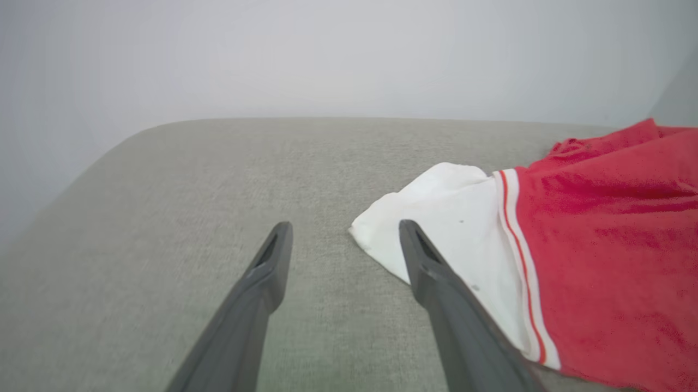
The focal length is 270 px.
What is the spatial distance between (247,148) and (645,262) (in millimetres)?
363

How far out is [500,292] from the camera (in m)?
0.171

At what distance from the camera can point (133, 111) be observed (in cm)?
50.9

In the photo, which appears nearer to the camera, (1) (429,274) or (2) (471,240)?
(1) (429,274)

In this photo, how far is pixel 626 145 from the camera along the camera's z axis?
0.243m

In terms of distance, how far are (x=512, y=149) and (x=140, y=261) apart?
0.378 meters

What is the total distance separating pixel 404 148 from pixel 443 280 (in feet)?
0.824

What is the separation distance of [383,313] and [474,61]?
0.491 meters

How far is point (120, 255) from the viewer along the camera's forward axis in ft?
0.662

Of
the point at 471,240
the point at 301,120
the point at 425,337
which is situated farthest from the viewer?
the point at 301,120

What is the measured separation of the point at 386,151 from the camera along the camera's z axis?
1.000 ft

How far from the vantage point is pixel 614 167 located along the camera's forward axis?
206 mm

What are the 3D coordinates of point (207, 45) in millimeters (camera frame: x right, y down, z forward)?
(-232, -242, 443)

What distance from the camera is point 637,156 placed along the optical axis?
20.3 centimetres

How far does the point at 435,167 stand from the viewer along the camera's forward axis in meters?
0.249

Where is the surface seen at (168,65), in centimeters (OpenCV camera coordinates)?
(-30.9, -21.7, 45.9)

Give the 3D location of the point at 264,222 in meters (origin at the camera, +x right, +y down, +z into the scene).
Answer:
(-0.068, 0.027, 0.222)

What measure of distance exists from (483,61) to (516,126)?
180 millimetres

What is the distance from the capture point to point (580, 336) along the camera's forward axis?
146 millimetres

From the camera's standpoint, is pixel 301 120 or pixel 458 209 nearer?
pixel 458 209

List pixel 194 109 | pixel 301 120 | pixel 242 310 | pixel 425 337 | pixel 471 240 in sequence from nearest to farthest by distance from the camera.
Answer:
pixel 242 310, pixel 425 337, pixel 471 240, pixel 301 120, pixel 194 109

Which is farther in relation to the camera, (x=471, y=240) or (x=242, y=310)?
(x=471, y=240)

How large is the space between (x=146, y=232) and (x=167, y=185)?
0.064m
